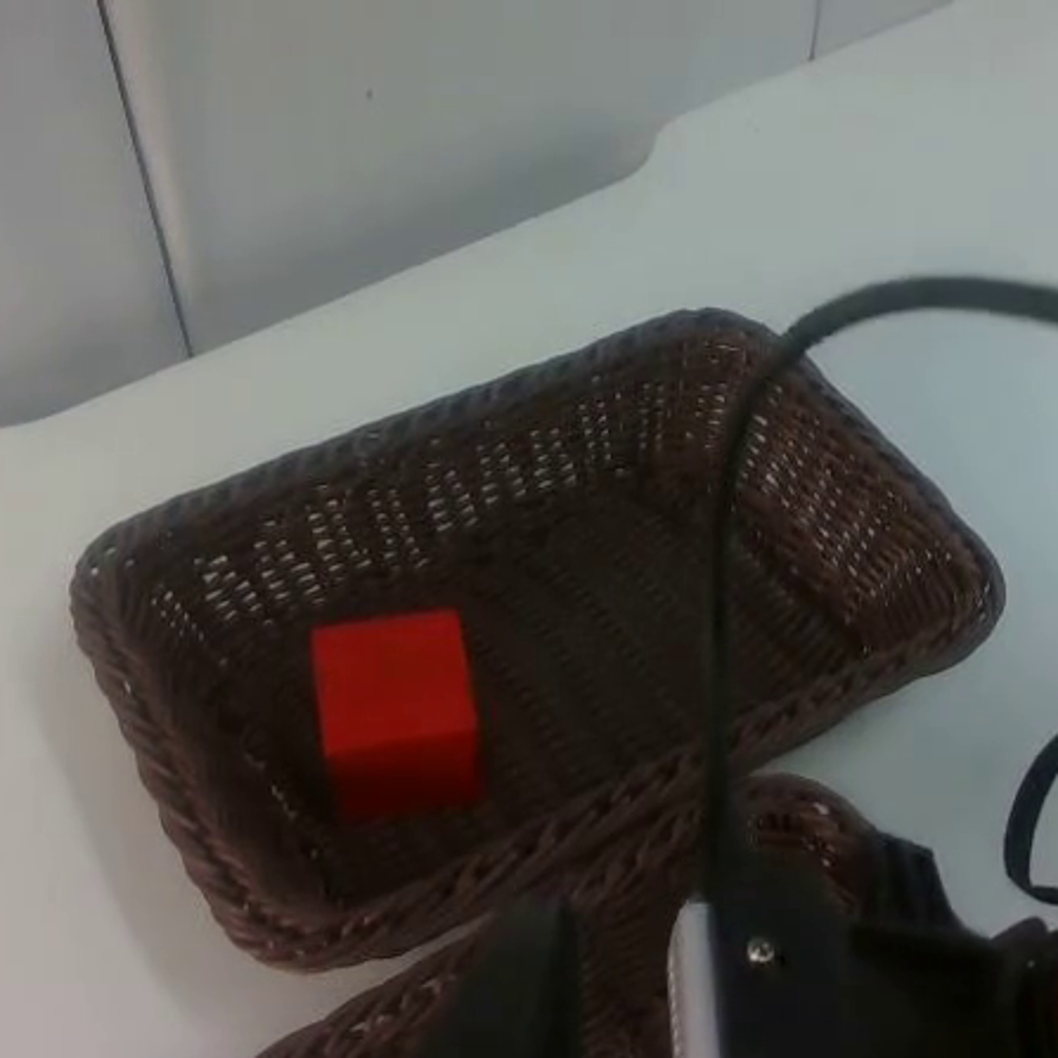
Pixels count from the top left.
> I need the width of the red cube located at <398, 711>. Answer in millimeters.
around 51 millimeters
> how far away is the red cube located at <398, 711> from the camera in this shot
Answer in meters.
around 0.468 meters
